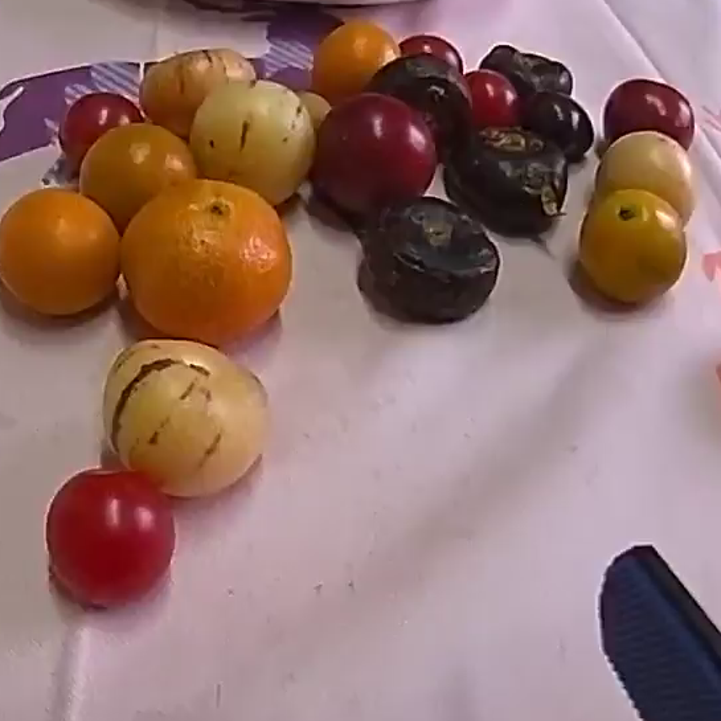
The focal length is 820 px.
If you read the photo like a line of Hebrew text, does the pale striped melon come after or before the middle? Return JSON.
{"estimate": "after"}
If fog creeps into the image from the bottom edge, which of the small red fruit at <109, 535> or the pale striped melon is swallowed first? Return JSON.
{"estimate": "the small red fruit"}
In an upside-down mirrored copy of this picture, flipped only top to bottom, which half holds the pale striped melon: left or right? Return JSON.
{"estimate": "left"}
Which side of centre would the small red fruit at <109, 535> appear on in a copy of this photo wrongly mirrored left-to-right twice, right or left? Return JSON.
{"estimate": "left"}
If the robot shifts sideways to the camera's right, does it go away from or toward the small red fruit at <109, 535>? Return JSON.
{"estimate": "away from"}
